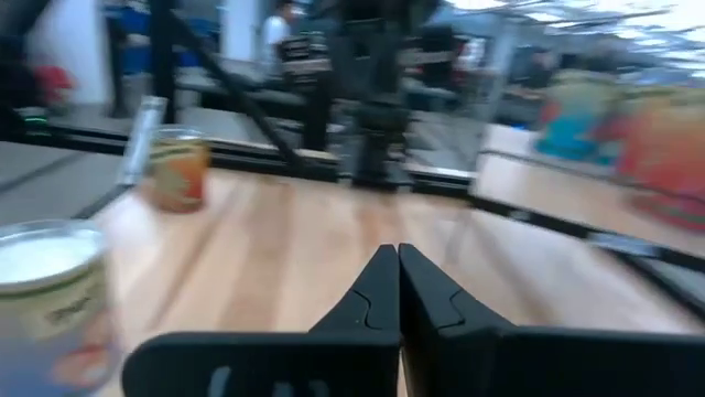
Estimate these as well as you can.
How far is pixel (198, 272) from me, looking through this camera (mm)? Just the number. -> 366
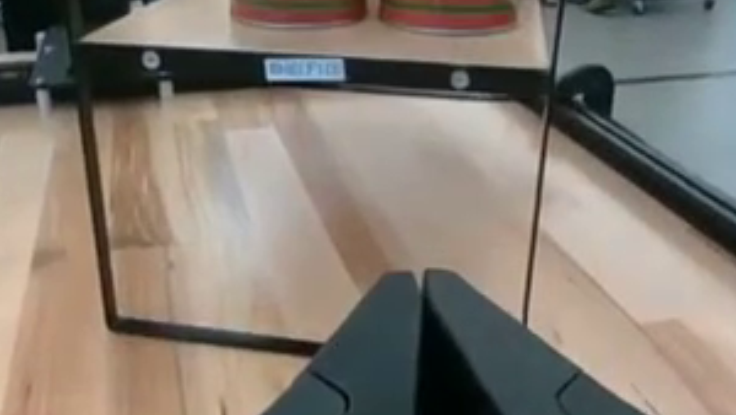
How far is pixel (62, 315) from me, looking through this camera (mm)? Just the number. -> 409
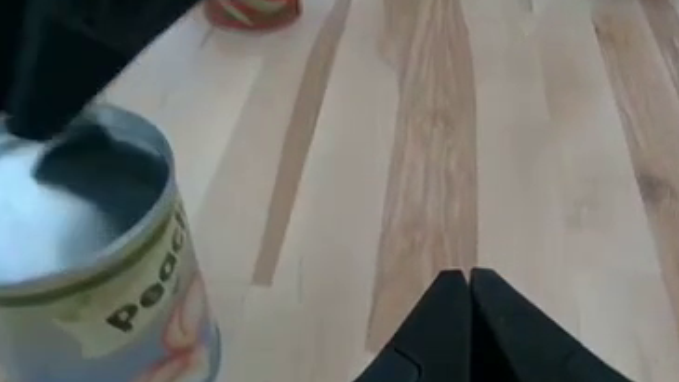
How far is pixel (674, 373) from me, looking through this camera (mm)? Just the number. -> 236
